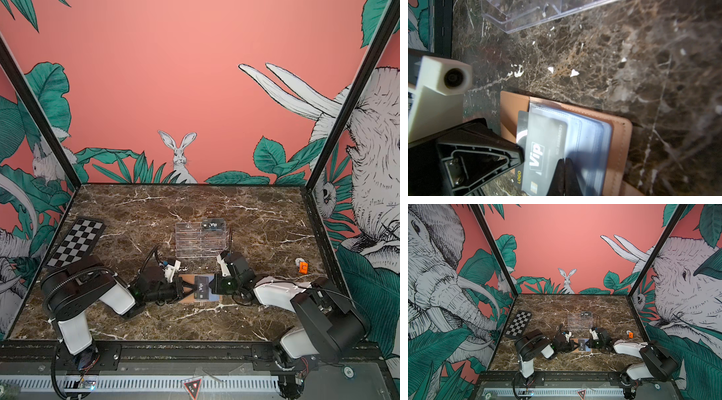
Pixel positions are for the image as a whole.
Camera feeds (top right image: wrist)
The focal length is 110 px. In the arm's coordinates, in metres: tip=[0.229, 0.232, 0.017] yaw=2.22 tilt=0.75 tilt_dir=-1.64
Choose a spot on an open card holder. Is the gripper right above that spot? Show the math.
Open card holder: pixel (620, 140)
Where the gripper would land: (570, 158)
Offset right in the picture ~ 0.044 m
Offset up in the picture ~ 0.026 m
Picture right, in the arm's axes = (cos(yaw), sin(yaw)) = (cos(2.22), sin(2.22)) = (-0.605, 0.797)
Picture up, in the arm's axes = (-sin(yaw), cos(yaw)) = (-0.797, -0.605)
Move = offset right * picture right + offset up * picture up = 0.044 * (-0.605, 0.797) + 0.026 * (-0.797, -0.605) = (-0.047, 0.019) m
Goal = tip + move = (0.229, 0.232) + (-0.047, 0.019) = (0.182, 0.251) m
Distance to move = sqrt((-0.047)**2 + 0.019**2) = 0.051 m
Lined up (within 0.02 m)? 0.051 >= 0.02, so no
